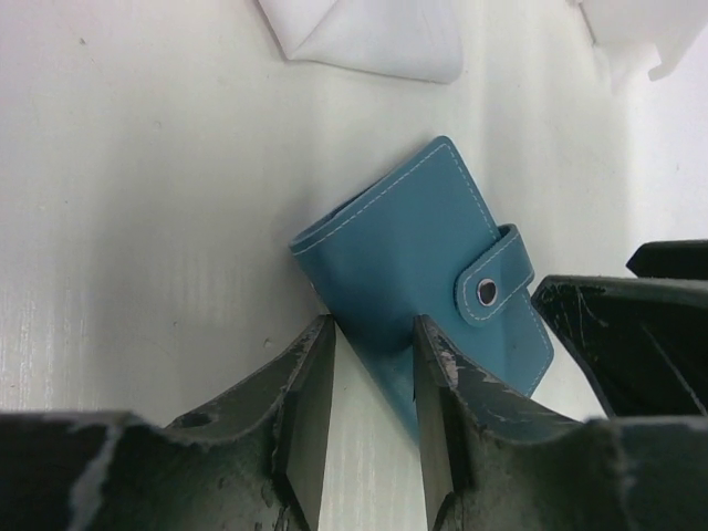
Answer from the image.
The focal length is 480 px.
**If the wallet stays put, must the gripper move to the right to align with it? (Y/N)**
Y

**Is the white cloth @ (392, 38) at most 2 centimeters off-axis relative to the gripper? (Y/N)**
N

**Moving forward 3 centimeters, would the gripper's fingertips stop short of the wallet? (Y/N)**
N

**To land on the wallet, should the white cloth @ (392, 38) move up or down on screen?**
down

